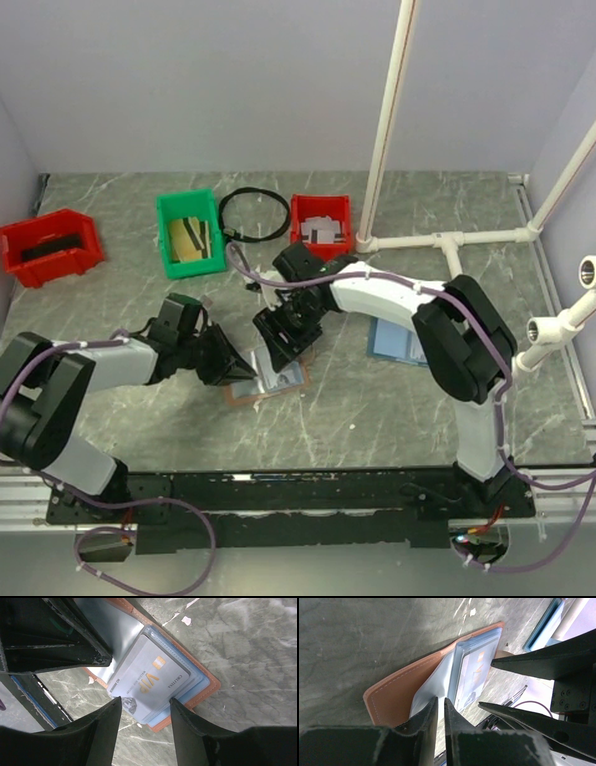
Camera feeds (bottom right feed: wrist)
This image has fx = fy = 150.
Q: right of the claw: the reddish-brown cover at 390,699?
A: No
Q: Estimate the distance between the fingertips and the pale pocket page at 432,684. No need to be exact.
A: 3 cm
